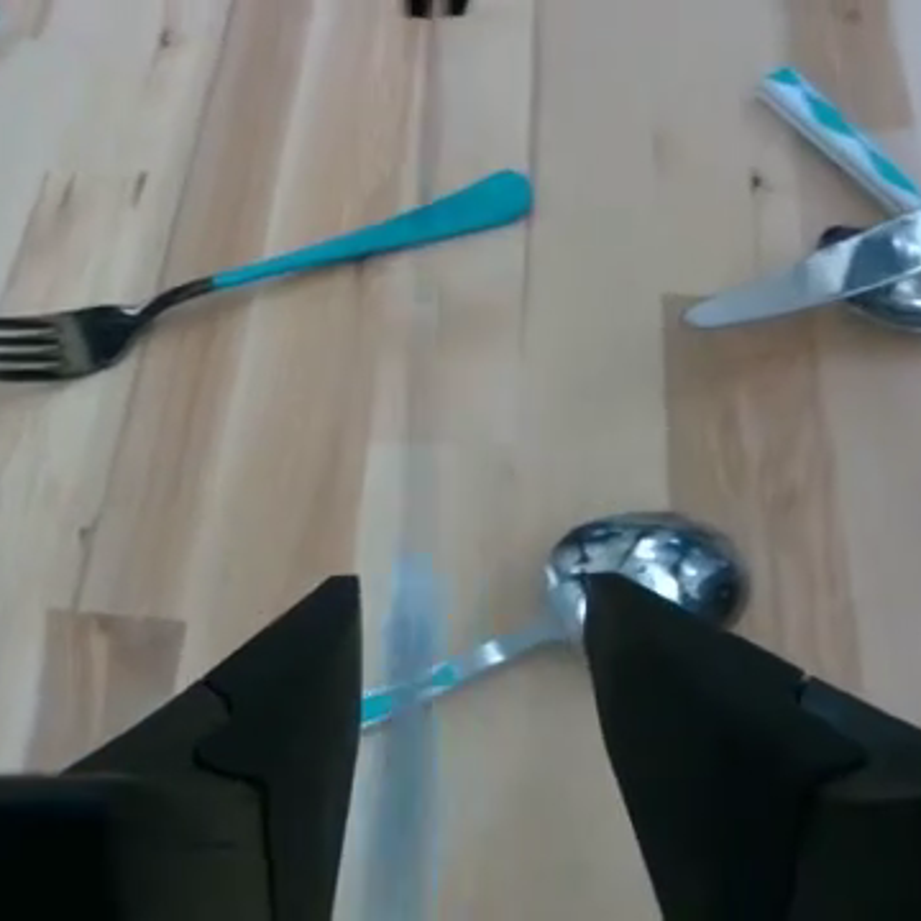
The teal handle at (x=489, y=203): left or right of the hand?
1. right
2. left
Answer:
1
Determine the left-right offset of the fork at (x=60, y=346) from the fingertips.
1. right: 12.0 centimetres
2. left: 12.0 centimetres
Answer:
2
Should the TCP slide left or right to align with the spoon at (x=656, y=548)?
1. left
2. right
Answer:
2
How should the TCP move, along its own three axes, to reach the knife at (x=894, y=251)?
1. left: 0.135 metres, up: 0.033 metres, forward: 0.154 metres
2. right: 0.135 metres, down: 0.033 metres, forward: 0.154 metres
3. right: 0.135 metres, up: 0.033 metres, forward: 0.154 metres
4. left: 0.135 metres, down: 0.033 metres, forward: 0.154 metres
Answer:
3
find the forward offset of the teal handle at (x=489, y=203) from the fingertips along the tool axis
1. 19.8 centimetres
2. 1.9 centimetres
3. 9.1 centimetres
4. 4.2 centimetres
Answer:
1
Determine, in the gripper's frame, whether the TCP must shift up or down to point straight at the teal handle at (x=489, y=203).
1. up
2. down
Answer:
1
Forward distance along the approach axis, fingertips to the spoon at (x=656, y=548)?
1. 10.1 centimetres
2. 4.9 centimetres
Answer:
1
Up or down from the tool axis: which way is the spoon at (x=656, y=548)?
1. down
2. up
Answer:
1
